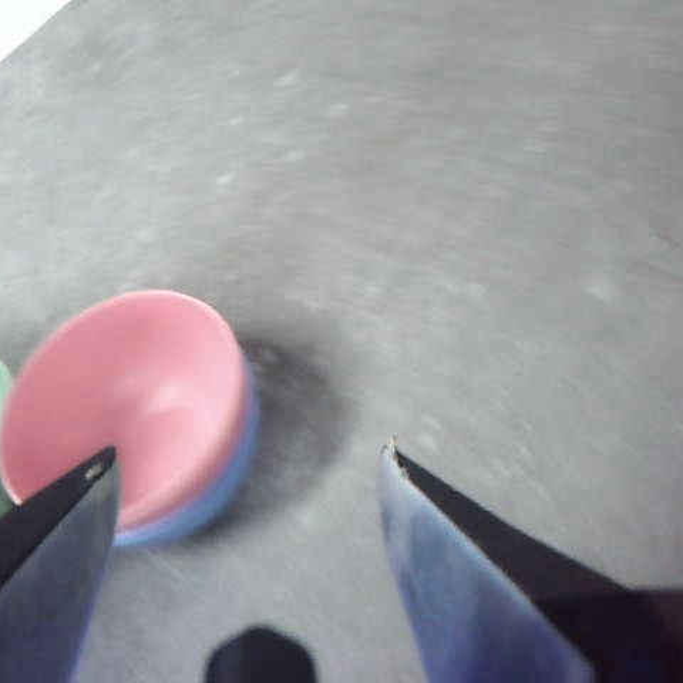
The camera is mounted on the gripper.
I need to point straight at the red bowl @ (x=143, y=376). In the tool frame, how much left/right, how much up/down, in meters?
Go 0.07 m to the left and 0.11 m down.
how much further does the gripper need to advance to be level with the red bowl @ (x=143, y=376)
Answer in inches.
11 in more.
